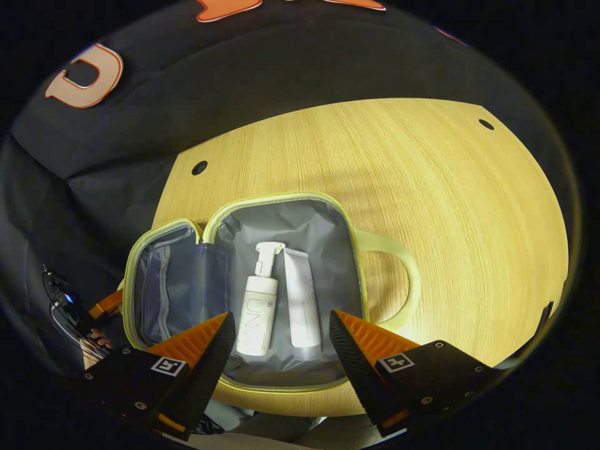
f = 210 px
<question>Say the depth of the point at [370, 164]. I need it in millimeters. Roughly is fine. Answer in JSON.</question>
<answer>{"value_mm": 357}</answer>
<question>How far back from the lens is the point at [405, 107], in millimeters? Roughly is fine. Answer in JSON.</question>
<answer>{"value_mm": 400}</answer>
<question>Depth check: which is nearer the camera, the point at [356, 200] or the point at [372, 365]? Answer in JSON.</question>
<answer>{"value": "point at [372, 365]"}</answer>
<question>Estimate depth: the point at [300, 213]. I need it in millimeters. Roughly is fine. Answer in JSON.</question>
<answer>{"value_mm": 298}</answer>
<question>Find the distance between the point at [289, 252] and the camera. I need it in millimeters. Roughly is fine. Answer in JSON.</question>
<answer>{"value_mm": 272}</answer>
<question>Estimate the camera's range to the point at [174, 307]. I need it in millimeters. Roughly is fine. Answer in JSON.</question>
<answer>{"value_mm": 283}</answer>
